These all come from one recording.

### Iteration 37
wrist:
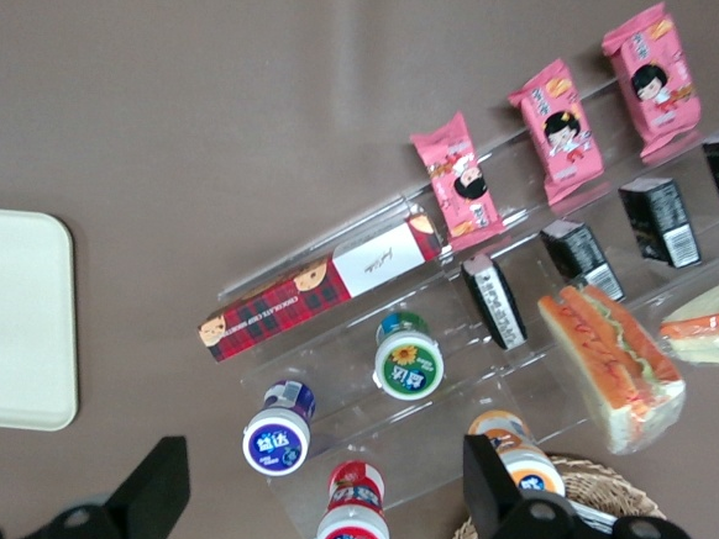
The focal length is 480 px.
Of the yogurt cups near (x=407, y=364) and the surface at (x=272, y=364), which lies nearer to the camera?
yogurt cups near (x=407, y=364)
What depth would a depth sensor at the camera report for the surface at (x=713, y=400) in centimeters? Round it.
55

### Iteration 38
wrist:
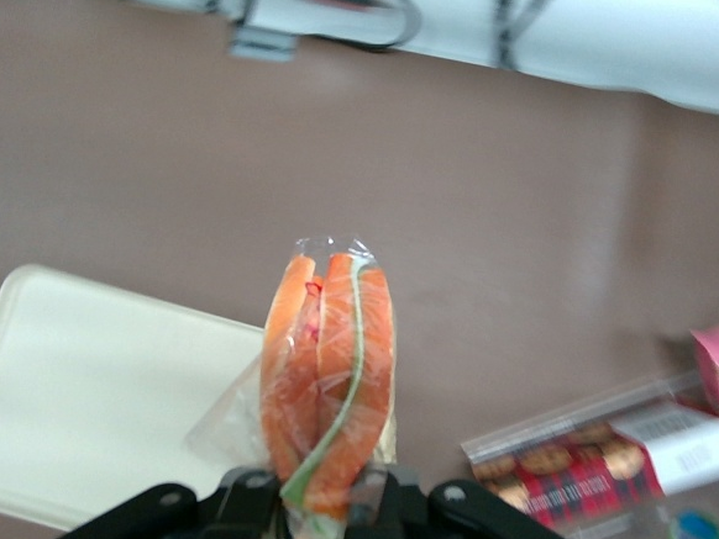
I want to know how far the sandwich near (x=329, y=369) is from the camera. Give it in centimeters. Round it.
13
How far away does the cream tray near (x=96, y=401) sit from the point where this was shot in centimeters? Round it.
54

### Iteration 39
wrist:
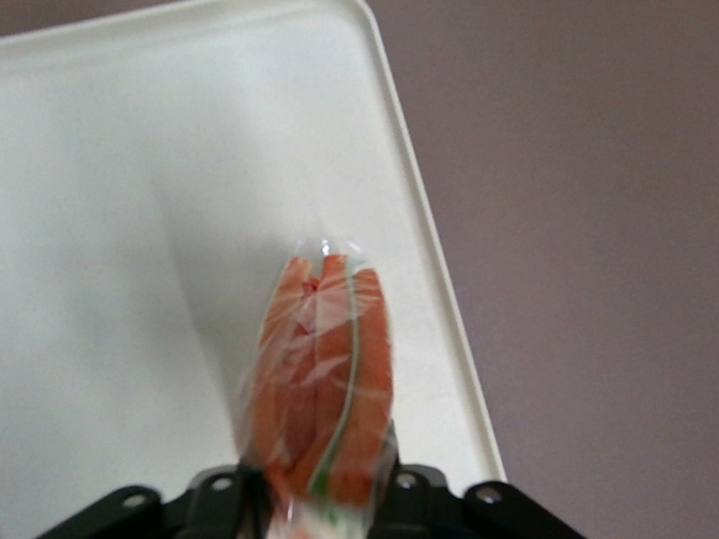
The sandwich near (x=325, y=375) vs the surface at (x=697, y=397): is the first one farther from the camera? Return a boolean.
false
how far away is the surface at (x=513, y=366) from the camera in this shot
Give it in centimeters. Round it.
26
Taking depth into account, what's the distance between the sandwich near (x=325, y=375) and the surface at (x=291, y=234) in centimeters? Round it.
13
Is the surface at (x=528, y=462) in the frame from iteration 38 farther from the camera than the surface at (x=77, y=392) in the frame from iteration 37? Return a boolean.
false
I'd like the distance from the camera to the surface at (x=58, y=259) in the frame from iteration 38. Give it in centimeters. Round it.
56
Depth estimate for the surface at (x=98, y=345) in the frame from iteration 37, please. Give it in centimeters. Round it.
57
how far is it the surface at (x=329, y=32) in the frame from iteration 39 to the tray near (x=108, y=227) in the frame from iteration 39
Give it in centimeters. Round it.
16
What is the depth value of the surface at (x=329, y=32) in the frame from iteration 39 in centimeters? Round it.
26
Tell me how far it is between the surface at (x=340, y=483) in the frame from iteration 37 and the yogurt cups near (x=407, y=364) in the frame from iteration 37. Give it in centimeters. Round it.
12
